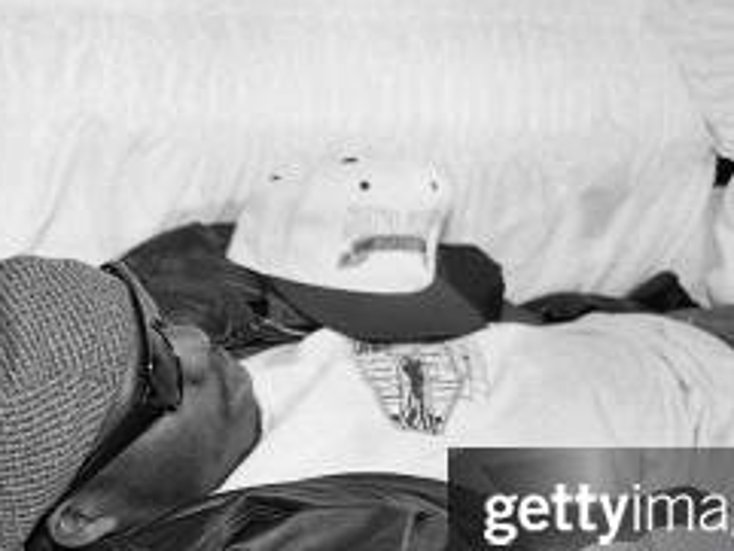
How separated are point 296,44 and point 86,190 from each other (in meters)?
0.24

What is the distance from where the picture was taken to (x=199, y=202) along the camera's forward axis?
116cm

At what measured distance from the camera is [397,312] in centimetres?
106

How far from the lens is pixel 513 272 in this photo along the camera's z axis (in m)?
1.30

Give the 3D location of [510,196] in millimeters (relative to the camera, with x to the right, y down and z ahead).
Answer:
(145, -80, 1255)

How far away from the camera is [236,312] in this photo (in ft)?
3.50

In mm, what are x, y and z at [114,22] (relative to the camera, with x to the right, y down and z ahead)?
(-234, -233, 1113)

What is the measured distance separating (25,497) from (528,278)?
0.70 metres

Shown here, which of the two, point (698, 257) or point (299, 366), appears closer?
point (299, 366)

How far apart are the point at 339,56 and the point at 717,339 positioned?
0.44m

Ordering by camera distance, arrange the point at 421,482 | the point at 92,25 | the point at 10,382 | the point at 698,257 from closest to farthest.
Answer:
1. the point at 10,382
2. the point at 421,482
3. the point at 92,25
4. the point at 698,257

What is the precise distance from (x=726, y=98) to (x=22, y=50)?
2.28 ft

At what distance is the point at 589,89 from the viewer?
48.7 inches

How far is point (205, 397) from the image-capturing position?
874 mm

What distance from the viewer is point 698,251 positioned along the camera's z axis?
1330mm

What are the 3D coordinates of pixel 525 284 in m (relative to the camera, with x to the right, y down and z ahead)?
(0.17, 0.01, 1.31)

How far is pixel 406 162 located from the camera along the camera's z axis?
1.09 meters

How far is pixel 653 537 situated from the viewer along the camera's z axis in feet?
2.45

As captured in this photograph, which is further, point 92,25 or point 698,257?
point 698,257

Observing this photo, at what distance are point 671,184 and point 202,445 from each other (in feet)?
2.13

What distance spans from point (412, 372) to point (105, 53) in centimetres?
40

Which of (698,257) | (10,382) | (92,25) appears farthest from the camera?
(698,257)

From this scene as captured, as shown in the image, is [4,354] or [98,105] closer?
[4,354]
